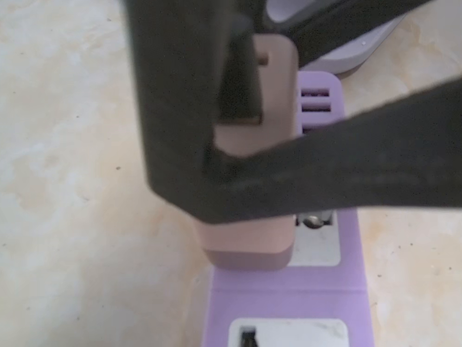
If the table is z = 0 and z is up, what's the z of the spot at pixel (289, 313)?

~0.032m

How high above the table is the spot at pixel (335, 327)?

~0.032m

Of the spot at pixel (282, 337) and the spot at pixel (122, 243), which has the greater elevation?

The spot at pixel (282, 337)

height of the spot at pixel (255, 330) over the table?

~0.031m

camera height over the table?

~0.117m

